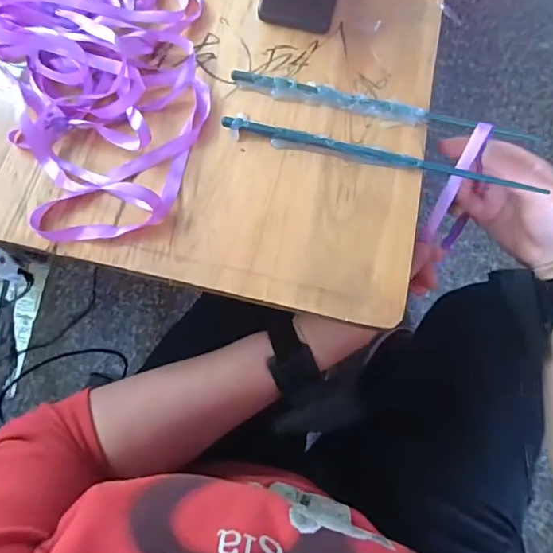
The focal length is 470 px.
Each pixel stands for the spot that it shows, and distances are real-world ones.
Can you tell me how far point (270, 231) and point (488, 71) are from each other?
3.746 feet

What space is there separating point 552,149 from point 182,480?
46.63 inches

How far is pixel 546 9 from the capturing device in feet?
3.989

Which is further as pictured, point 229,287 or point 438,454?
point 438,454

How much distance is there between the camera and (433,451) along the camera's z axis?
0.558m

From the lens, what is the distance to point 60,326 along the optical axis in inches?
40.47

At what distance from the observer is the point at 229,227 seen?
324 mm

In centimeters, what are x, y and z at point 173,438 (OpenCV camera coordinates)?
(-7.7, 11.5, 37.3)

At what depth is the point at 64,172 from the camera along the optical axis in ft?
1.056

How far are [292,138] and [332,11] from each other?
132mm

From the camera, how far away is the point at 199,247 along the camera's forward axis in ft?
1.052

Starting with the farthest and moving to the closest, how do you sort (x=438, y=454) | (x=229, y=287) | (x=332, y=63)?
(x=438, y=454)
(x=332, y=63)
(x=229, y=287)

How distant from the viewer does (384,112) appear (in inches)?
13.41

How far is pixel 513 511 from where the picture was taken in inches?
19.55

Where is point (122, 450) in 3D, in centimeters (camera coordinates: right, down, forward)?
(-10.9, 11.8, 35.8)

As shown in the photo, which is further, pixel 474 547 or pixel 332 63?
pixel 474 547

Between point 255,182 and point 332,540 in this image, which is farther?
point 255,182

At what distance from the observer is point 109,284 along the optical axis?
41.12 inches

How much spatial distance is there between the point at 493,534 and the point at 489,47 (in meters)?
1.171

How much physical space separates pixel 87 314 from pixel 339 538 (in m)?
0.866

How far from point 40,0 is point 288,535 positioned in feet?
1.308

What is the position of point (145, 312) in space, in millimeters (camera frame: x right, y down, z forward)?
(-283, 66, 1036)

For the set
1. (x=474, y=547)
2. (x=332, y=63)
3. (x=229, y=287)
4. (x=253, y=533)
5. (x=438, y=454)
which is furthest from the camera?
(x=438, y=454)
